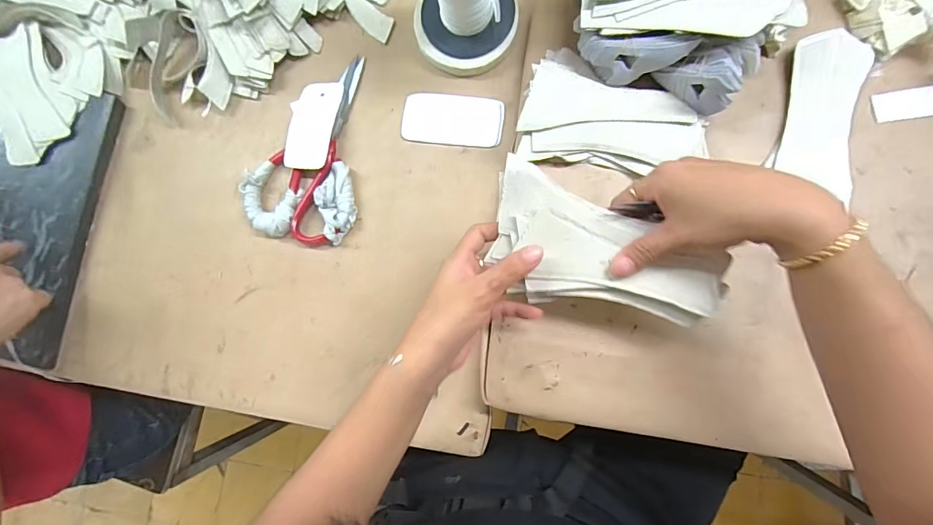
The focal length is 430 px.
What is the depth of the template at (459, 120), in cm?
46.2
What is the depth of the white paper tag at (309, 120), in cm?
47.1
